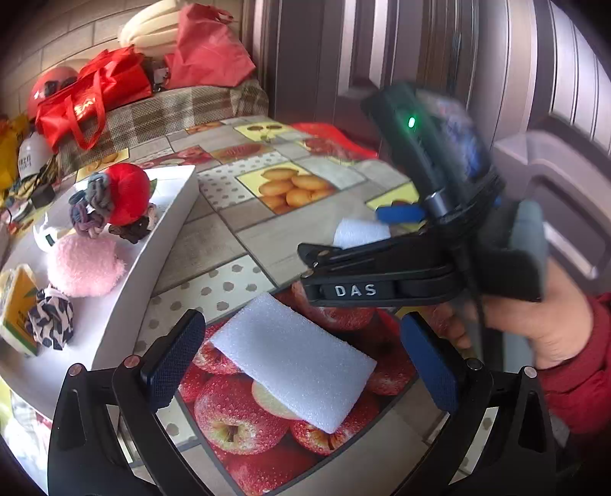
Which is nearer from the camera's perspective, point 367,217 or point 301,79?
point 367,217

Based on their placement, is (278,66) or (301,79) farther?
(301,79)

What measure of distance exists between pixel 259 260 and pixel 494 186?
0.185 metres

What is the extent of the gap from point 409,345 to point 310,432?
0.253ft

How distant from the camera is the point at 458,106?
0.095 meters

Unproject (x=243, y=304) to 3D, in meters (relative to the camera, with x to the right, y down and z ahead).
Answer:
(-0.044, 0.042, 0.172)

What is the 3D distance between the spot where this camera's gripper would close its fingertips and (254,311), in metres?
0.046

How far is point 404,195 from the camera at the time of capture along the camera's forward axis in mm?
308

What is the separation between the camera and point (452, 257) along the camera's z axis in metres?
0.085

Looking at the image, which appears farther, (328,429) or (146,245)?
(146,245)

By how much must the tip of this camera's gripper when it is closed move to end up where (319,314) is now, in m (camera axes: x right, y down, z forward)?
(0.013, 0.013, 0.038)

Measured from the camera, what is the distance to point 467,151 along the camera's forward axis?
78 millimetres

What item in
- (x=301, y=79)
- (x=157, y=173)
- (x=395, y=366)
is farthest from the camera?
(x=301, y=79)

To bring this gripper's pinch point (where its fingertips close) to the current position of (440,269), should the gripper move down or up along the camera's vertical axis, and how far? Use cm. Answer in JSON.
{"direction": "up", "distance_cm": 2.6}

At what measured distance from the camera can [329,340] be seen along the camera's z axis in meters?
0.148

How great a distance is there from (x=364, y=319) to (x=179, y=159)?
0.414 m

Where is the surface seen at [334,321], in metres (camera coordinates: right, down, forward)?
(0.024, 0.052, 0.164)

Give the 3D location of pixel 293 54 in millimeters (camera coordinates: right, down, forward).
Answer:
(-28, -676, 607)

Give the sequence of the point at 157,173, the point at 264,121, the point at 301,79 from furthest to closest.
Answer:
the point at 301,79 → the point at 264,121 → the point at 157,173

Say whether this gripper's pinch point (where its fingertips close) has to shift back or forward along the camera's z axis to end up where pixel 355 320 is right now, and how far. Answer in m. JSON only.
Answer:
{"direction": "forward", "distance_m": 0.035}

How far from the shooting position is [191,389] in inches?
4.65

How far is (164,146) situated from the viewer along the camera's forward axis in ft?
1.446

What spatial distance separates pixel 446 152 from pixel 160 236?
0.209 metres

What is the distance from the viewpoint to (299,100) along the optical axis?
740 millimetres

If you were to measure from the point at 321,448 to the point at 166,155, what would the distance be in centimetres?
52.6

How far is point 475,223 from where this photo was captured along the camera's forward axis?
72mm
